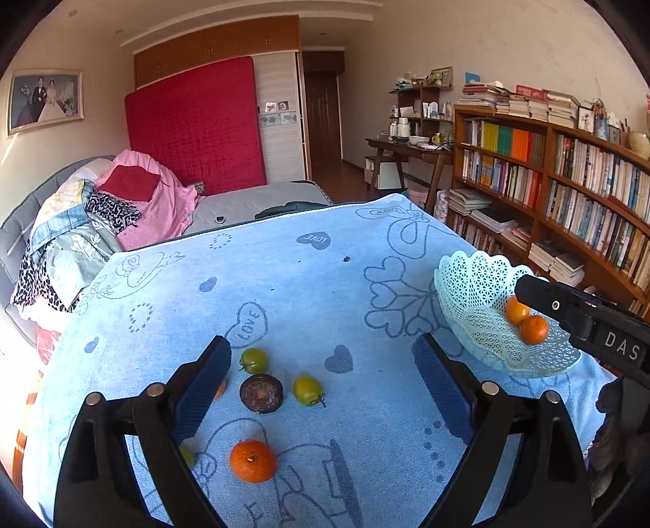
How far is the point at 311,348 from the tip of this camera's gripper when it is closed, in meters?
0.152

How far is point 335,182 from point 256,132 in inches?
58.36

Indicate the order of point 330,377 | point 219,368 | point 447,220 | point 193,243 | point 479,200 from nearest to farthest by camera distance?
1. point 219,368
2. point 330,377
3. point 193,243
4. point 479,200
5. point 447,220

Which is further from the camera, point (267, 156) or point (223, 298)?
point (267, 156)

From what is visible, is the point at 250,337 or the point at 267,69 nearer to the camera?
the point at 250,337

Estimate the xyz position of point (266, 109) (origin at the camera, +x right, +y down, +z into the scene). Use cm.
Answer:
(-73.8, -209.0, 277.3)

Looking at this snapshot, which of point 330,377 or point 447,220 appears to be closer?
point 330,377

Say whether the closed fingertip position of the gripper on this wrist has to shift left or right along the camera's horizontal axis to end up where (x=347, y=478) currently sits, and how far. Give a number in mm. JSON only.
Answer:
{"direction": "right", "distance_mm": 21}

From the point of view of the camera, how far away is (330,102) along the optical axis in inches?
182.30

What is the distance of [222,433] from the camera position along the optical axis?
0.605 ft

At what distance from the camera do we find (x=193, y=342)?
10.91 inches

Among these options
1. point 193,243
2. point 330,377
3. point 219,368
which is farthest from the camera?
point 193,243

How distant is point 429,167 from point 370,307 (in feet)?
8.026

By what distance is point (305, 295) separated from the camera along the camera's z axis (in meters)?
0.347

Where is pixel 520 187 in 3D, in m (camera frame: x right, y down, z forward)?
(1.174, -0.481, 1.081)

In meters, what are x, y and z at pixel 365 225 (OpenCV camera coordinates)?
(0.088, -0.088, 0.507)

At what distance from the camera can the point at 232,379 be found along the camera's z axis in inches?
9.30

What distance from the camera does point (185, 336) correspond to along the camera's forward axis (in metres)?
0.285

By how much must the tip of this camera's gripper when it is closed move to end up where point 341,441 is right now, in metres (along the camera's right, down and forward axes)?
(0.017, 0.117, 0.050)

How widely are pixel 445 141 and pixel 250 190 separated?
182.5 cm

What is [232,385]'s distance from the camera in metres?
0.231

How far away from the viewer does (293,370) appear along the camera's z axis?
9.76 inches

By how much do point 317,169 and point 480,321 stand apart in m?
4.659

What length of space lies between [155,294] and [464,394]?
1.436 feet

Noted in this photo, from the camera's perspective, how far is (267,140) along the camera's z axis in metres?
2.933

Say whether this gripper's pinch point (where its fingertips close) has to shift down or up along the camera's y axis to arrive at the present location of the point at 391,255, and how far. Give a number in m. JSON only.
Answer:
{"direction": "up", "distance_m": 0.057}

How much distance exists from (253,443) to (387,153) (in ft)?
10.056
